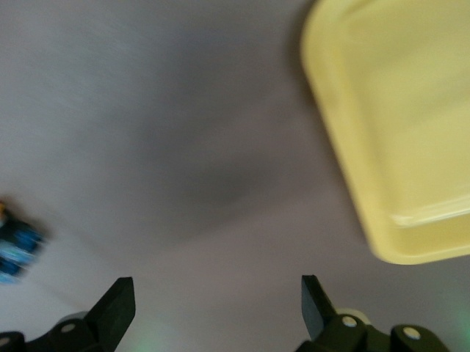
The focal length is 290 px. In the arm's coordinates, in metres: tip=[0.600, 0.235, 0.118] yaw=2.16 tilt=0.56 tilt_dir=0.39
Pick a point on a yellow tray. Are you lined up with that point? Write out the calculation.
Yellow tray: at (396, 110)
Going straight down, the gripper lands at: (239, 160)
Offset right in the image ≈ 0.122 m
Offset up in the image ≈ 0.053 m
Image right, in the arm's axes = (cos(yaw), sin(yaw)) = (cos(2.16), sin(2.16)) = (-0.556, 0.831)
Image up, in the arm's axes = (-sin(yaw), cos(yaw)) = (-0.831, -0.556)
Move = offset right · image right + offset up · image up = 0.122 · (-0.556, 0.831) + 0.053 · (-0.831, -0.556) = (-0.112, 0.072) m
Target = tip + move = (0.600, 0.235) + (-0.112, 0.072) = (0.488, 0.307) m
Distance to move = √((-0.112)² + 0.072²) = 0.133 m
Lined up (within 0.02 m)? 0.133 ≥ 0.02, so no
